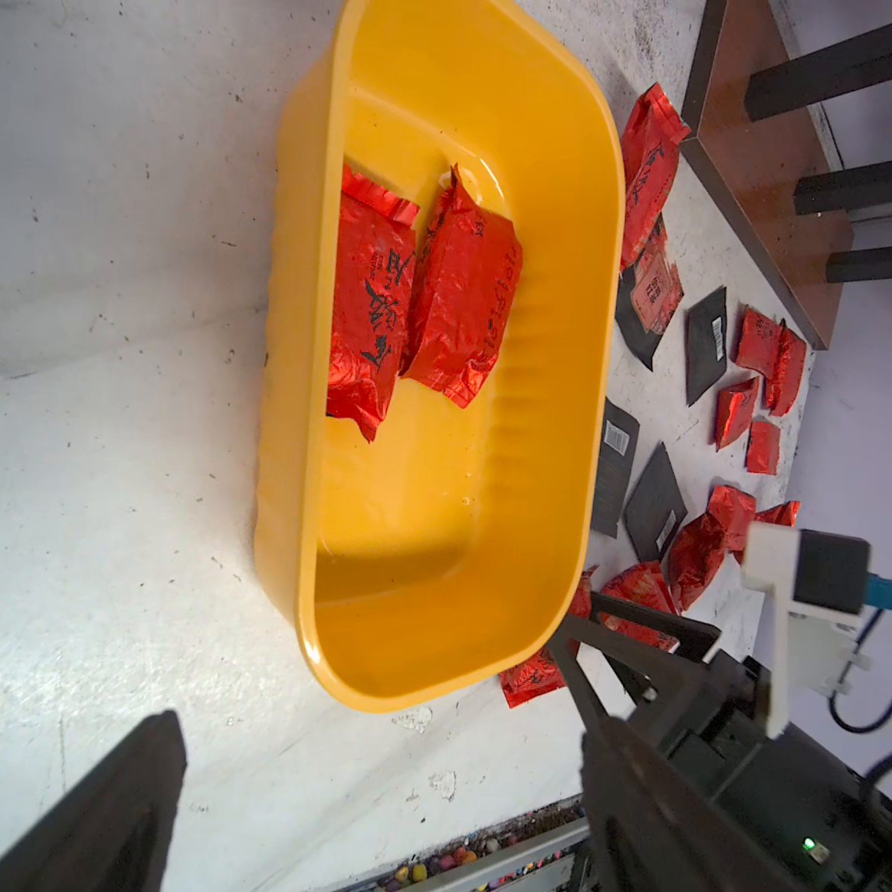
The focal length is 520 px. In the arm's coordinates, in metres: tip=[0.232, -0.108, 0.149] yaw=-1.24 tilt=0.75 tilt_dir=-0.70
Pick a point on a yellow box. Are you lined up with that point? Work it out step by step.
Yellow box: at (420, 538)
Spot straight below the gripper: (171, 561)
Offset right in the picture ~ 0.126 m
Offset up in the picture ~ -0.012 m (as if seen from straight overhead; perspective puts the point's pixel above the landing spot)
Picture right, in the arm's axes = (cos(yaw), sin(yaw)) = (cos(-1.24), sin(-1.24)) = (0.325, -0.946)
Picture up, in the arm's axes = (-sin(yaw), cos(yaw)) = (0.946, 0.325)
Move = offset right * picture right + offset up * picture up = 0.126 * (0.325, -0.946) + (-0.012) * (0.946, 0.325) = (0.030, -0.123) m
New position = tip + move = (0.232, -0.108) + (0.030, -0.123) = (0.262, -0.231) m
Length of the move = sqrt(0.030**2 + (-0.123)**2) = 0.127 m
Lined up (within 0.02 m)? 0.127 >= 0.02, so no
